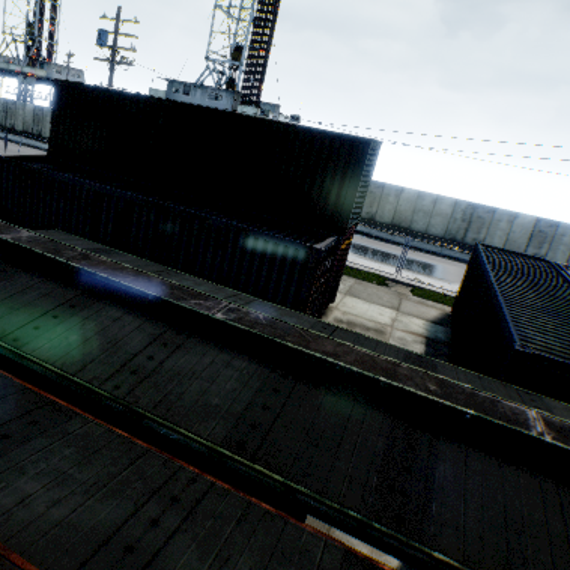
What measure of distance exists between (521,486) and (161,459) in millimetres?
2648

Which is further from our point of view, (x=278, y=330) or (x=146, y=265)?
(x=146, y=265)

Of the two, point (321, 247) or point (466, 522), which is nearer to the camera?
point (466, 522)

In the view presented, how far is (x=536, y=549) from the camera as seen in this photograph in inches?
136

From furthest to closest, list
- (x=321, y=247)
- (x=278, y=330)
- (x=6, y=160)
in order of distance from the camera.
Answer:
(x=6, y=160), (x=321, y=247), (x=278, y=330)

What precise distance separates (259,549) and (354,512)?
2.73 ft

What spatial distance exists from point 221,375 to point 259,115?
131 feet

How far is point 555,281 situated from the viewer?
16.5m

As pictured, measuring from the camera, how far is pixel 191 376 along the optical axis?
4.19 m

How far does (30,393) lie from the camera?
3.48m

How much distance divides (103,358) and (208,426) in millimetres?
1189

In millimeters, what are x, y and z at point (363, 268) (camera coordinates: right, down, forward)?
(3730, -853, 24827)

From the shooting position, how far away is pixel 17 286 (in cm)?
487

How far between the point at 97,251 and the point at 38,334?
2663mm

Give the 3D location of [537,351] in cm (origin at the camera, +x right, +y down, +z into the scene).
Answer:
(446, 117, 959)

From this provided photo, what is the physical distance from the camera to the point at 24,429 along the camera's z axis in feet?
9.98

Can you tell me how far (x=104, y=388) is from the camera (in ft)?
12.5

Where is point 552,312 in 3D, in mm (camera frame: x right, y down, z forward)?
(6199, 609, 12587)

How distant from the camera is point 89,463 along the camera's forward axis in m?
2.94

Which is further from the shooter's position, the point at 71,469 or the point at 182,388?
the point at 182,388

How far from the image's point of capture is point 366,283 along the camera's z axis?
22.3 m

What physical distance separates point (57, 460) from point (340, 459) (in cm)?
201

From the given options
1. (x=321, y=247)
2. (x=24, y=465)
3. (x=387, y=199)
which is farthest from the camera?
(x=387, y=199)
